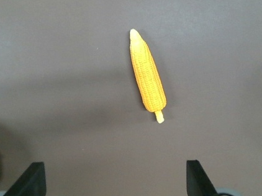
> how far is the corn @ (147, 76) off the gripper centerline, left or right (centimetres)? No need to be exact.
right 5 cm
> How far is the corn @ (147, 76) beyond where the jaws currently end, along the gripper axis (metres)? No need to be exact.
approx. 0.34 m
